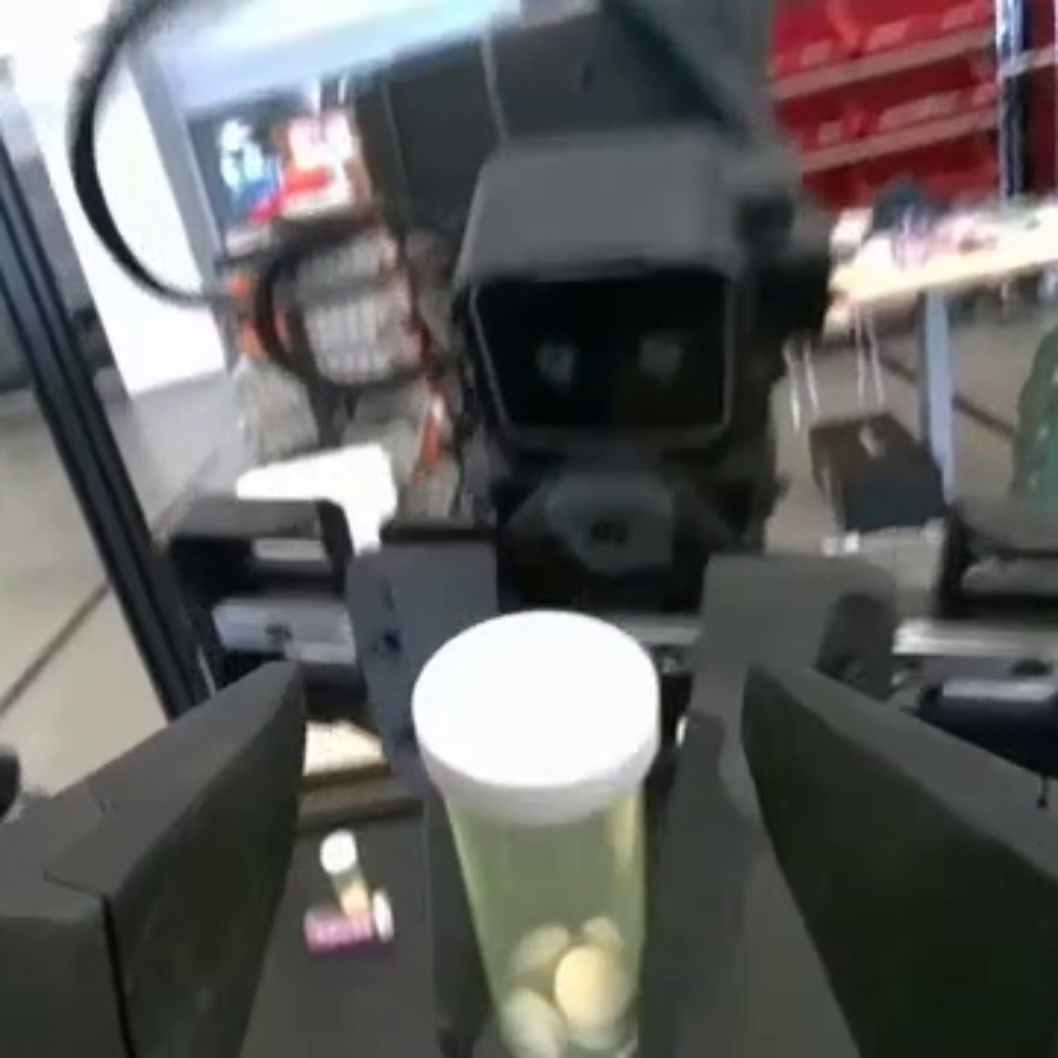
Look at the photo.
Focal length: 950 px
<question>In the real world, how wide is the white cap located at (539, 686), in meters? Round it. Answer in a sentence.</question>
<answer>It measures about 0.03 metres.</answer>
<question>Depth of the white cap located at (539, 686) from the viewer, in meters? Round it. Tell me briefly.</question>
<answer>About 0.11 metres from the camera.</answer>
